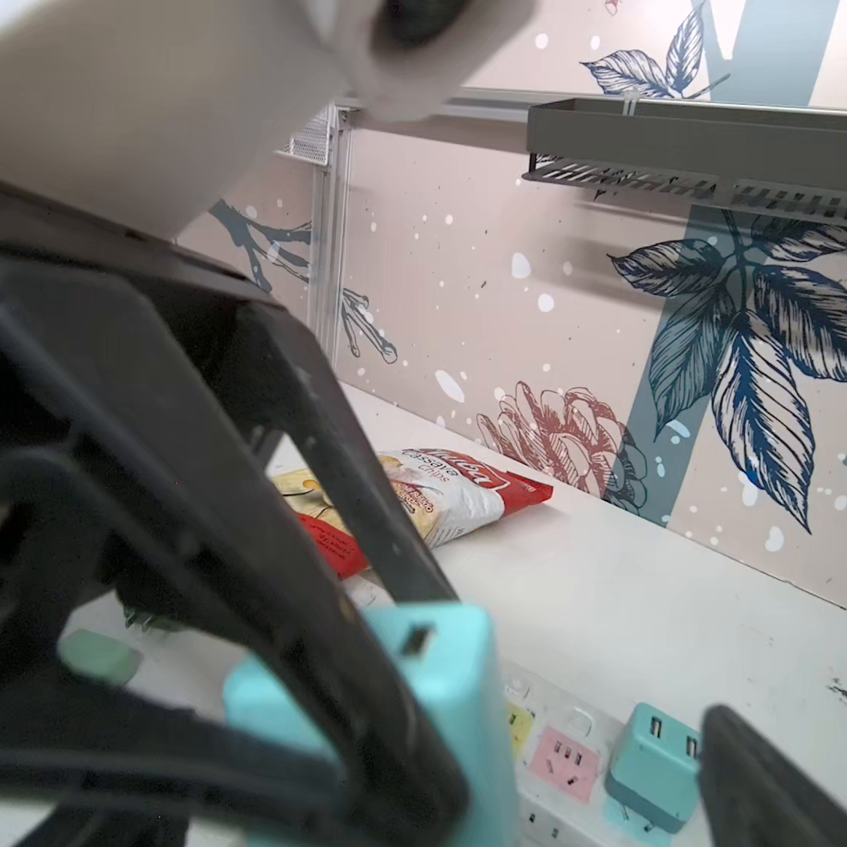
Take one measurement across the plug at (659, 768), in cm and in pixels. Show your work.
Real size ~ 5.0 cm
Edge pixels: (636, 812), (683, 723)
Size in pixels = sqrt((683 - 636)**2 + (812 - 723)**2) = 101 px
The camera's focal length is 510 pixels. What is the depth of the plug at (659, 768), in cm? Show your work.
Depth = focal length * real size / size in pixels = 510 * 5.0 / 101 = 25.2 cm
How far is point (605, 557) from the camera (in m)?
0.539
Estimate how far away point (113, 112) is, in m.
0.072
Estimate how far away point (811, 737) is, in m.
0.373
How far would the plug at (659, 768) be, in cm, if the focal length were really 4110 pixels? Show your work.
Depth = focal length * real size / size in pixels = 4110 * 5.0 / 101 = 203.5 cm
